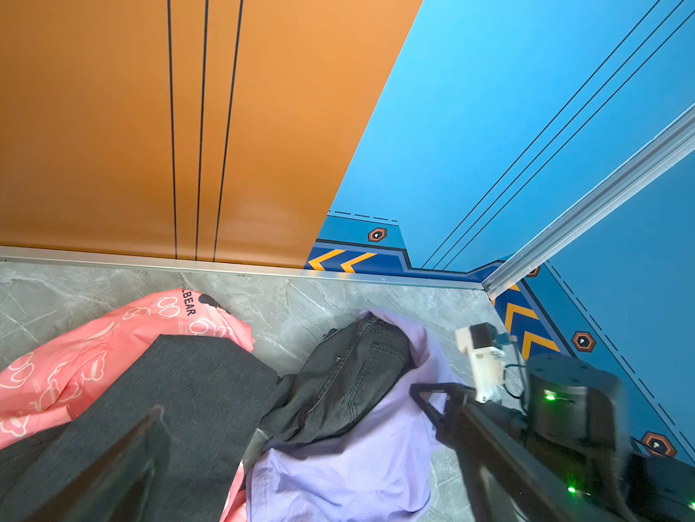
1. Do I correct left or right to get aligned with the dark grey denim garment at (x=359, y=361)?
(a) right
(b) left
(a)
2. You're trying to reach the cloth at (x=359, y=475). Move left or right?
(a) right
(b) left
(a)
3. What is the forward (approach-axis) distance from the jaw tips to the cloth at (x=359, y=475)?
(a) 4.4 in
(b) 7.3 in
(b)
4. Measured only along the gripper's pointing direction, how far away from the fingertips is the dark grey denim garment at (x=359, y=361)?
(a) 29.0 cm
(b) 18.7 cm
(a)
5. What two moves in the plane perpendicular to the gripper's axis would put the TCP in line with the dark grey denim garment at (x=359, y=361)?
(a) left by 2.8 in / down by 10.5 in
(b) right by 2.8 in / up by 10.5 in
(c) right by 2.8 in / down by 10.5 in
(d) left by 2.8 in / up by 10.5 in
(c)
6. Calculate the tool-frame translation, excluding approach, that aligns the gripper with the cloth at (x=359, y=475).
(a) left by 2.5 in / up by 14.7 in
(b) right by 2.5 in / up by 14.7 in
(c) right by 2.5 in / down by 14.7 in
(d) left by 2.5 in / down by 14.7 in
(c)
